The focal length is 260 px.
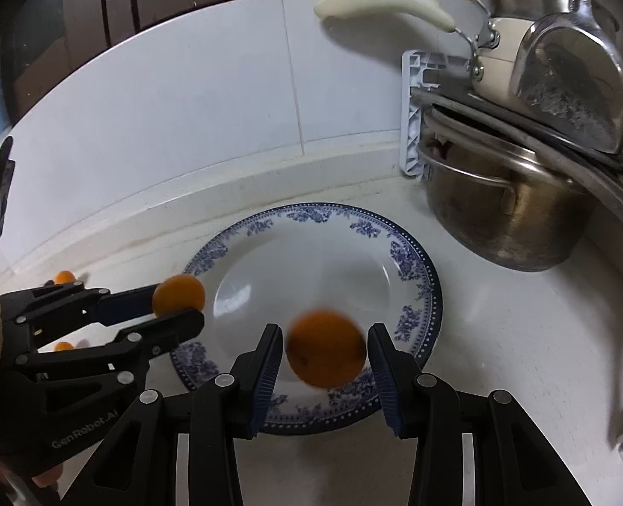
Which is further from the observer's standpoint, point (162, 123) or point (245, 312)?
point (162, 123)

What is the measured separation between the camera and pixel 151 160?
0.246m

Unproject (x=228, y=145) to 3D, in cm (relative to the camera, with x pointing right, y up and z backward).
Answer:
(-9.2, 11.8, -26.3)

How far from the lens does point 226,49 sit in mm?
192

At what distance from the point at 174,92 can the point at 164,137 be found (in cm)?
5.1

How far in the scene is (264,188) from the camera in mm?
293

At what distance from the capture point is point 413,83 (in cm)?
21.6

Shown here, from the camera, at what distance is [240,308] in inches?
7.75

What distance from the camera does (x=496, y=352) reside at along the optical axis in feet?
0.463

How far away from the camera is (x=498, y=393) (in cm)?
5.9

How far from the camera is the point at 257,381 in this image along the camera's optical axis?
0.250ft

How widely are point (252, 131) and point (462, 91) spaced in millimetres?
219

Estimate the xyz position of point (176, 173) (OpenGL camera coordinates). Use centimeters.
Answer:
(-15.6, 9.1, -26.7)

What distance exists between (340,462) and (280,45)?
338 mm

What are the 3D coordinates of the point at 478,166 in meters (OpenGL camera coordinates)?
(0.121, 0.065, -0.158)

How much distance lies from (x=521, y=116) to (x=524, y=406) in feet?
0.655

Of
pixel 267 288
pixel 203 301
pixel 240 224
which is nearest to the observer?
pixel 203 301

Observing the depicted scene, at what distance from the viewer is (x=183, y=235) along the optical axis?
287 millimetres

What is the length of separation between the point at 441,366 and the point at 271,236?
0.185 m

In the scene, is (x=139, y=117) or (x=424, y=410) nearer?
(x=424, y=410)

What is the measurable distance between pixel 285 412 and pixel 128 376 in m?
0.088

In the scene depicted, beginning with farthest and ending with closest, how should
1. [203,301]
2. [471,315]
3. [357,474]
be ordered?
1. [471,315]
2. [203,301]
3. [357,474]

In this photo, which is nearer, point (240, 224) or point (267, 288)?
point (267, 288)
